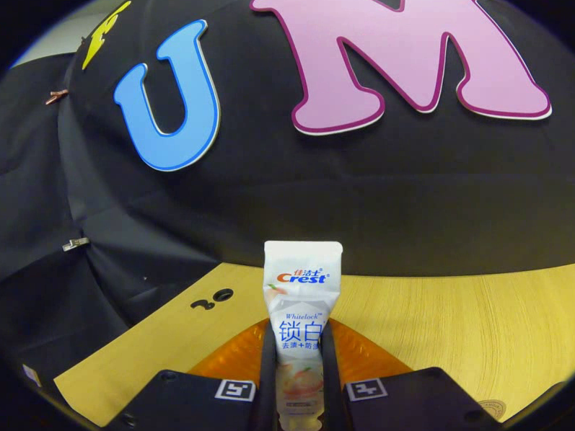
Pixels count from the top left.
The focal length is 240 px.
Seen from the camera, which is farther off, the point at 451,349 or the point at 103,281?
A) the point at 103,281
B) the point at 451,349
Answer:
A
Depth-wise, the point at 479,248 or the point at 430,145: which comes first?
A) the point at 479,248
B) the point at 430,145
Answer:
B
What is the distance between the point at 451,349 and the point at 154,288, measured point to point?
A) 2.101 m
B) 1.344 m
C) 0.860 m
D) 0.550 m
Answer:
C
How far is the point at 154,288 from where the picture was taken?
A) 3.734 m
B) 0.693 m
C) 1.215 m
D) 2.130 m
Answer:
B
